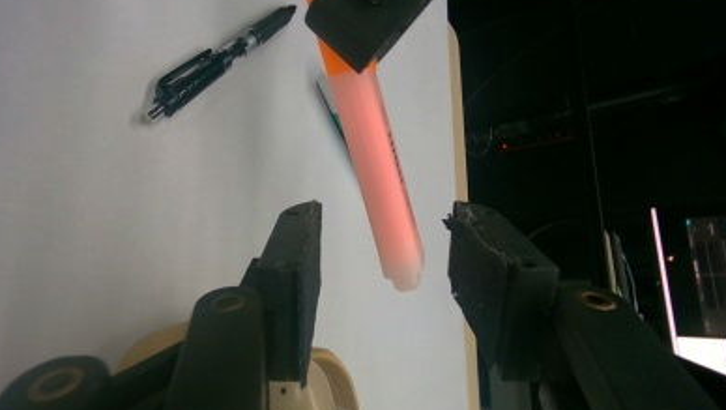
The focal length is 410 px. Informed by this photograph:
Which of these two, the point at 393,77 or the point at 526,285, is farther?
the point at 393,77

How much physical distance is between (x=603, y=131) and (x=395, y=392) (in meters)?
1.730

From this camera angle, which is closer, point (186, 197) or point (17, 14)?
point (17, 14)

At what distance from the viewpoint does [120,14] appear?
0.180 metres

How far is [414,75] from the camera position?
44.1 centimetres

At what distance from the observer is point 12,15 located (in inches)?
5.73

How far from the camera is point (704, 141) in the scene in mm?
1486

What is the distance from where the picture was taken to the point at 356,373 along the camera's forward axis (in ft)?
0.933

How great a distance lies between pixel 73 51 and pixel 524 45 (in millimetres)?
1394

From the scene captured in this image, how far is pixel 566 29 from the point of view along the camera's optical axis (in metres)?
1.149

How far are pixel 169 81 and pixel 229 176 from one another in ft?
0.181

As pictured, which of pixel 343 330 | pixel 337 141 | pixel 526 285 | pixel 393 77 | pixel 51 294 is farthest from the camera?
pixel 393 77

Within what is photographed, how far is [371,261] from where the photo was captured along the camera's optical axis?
0.320m

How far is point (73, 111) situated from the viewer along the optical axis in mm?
158

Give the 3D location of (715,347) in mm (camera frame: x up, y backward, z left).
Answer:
(-421, -1227, -1043)

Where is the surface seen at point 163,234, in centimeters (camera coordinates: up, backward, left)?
(-1.4, -18.2, 9.1)

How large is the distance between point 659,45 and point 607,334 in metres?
1.690

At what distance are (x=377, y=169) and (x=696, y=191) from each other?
1.662 metres

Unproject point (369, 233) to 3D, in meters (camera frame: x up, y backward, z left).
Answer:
(-0.022, -0.324, -0.005)

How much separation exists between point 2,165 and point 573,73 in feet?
4.043

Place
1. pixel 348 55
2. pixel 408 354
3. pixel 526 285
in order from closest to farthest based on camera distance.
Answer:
pixel 526 285 < pixel 348 55 < pixel 408 354

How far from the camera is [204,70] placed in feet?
0.675
